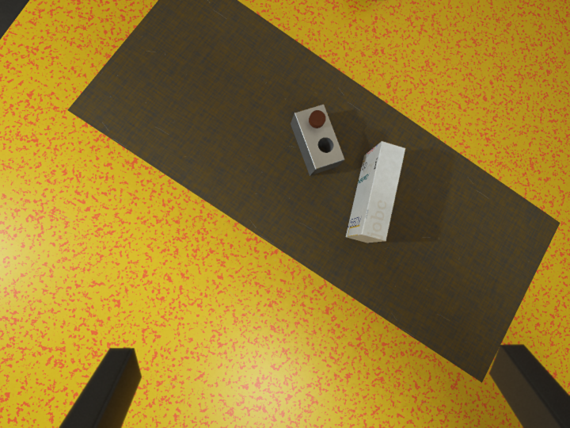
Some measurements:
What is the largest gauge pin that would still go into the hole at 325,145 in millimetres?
18
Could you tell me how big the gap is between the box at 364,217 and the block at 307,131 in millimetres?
29
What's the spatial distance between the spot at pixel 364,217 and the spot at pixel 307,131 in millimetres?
113
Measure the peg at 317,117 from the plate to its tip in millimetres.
8
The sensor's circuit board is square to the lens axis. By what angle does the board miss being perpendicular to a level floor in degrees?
80
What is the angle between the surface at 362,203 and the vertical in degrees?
0
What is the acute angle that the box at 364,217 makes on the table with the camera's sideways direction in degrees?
76
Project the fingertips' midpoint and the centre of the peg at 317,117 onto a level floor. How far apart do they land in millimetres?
184
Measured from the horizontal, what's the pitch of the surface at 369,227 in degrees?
0
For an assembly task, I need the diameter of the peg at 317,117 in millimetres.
18
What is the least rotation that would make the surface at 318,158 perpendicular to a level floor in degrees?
90
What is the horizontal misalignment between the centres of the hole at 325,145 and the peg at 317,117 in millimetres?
29
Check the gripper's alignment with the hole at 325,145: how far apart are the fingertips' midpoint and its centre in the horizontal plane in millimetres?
163
